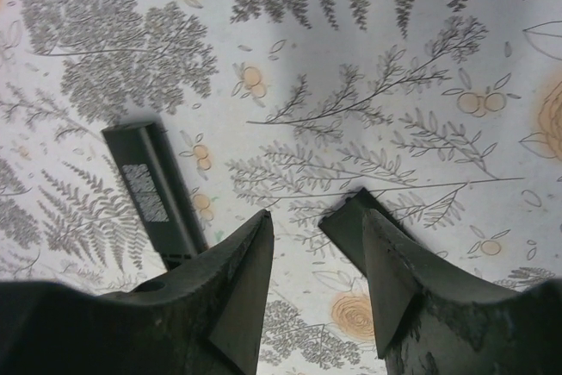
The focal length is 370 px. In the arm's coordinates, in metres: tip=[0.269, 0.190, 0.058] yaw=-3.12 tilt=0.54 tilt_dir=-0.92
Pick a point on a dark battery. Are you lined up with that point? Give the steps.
Dark battery: pixel (137, 140)
Spot straight below the gripper: (351, 165)
Offset right in the image: about -0.125 m
Offset up in the image: about 0.006 m
Image right, in the arm's axes = (cos(yaw), sin(yaw)) = (cos(-3.12), sin(-3.12)) = (-1.000, -0.022)
Image up, in the arm's axes = (-sin(yaw), cos(yaw)) = (0.022, -1.000)
Move = offset right * image right + offset up * image up = -0.125 * (-1.000, -0.022) + 0.006 * (0.022, -1.000) = (0.125, -0.003) m
New position = tip + move = (0.269, 0.190) + (0.125, -0.003) = (0.394, 0.187) m
Distance to move = sqrt(0.125^2 + (-0.003)^2) = 0.125 m
Lined up (within 0.02 m)? 0.125 >= 0.02, so no
